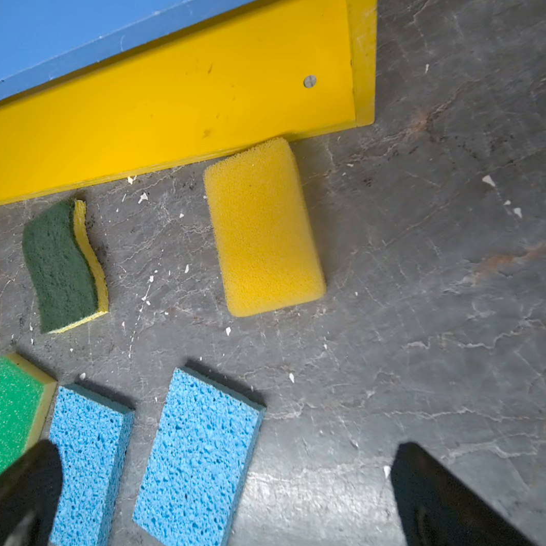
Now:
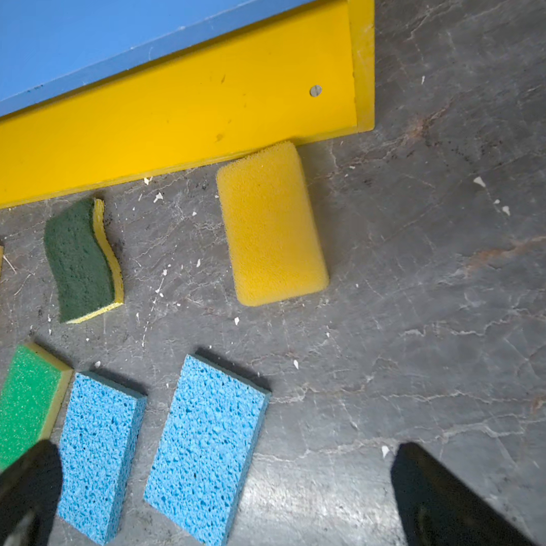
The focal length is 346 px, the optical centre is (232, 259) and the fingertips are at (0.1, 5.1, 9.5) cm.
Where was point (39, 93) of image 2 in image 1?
[2, 89]
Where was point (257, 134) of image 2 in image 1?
[247, 129]
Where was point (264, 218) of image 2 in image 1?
[256, 222]
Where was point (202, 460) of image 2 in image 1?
[193, 480]
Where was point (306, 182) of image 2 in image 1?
[301, 182]
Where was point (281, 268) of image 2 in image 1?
[274, 276]
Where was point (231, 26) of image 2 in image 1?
[214, 10]
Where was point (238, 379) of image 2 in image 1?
[230, 394]
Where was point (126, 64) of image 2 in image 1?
[96, 55]
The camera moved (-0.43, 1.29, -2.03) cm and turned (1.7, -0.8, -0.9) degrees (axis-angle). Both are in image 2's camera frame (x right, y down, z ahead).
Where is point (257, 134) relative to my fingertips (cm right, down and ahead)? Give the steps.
In image 1: (247, 129)
Lens distortion: small
Corrected for the turn = (247, 129) rotated by (-1.7, 0.8, 0.9) degrees = (254, 141)
Parallax in y = 141 - 134 = 7 px, too small to triangulate
Estimated depth: about 30.3 cm
Right of the camera: about 2.2 cm
Down from the camera: about -10.2 cm
From the fingertips = (right, down, depth) - fingertips = (2.2, -10.2, 30.3) - (0.1, 5.1, 9.5) = (2.1, -15.3, 20.8) cm
Between the fingers? no
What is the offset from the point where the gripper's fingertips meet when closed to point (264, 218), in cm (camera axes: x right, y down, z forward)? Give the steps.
In image 1: (256, 222)
Lens distortion: small, but non-square pixels can throw off triangulation
Estimated depth: about 27.2 cm
Right of the camera: about 2.5 cm
Down from the camera: about -3.0 cm
From the fingertips = (right, down, depth) - fingertips = (2.5, -3.0, 27.2) - (0.1, 5.1, 9.5) = (2.4, -8.1, 17.7) cm
Between the fingers? no
